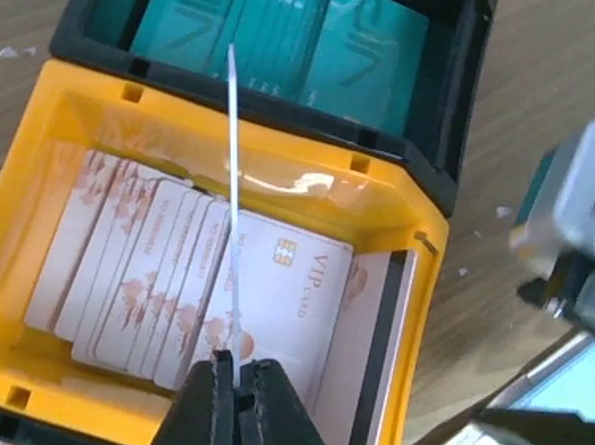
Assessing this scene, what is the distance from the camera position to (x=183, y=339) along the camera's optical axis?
0.897ft

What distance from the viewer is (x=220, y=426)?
7.4 cm

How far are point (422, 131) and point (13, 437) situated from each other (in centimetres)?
20.8

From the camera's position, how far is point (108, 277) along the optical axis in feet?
0.890

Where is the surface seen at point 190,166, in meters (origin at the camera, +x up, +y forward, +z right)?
(0.025, 0.275, -0.048)

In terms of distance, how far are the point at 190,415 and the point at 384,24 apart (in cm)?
27.7

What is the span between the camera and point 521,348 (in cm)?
31.9

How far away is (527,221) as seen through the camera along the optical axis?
0.179m

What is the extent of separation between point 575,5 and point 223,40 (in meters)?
0.203

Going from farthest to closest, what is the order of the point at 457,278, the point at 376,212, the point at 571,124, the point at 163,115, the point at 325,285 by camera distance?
the point at 571,124 → the point at 457,278 → the point at 325,285 → the point at 376,212 → the point at 163,115

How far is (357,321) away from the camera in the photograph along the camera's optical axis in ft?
0.906

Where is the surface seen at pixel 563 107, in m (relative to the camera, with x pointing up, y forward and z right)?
(0.062, 0.346, 0.142)

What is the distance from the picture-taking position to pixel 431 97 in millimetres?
293

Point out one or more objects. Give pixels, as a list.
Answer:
- thin pale card (231, 170)

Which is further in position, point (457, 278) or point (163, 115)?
point (457, 278)

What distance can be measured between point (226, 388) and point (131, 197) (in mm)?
211

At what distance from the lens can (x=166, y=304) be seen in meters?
0.274

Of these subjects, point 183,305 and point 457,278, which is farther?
point 457,278
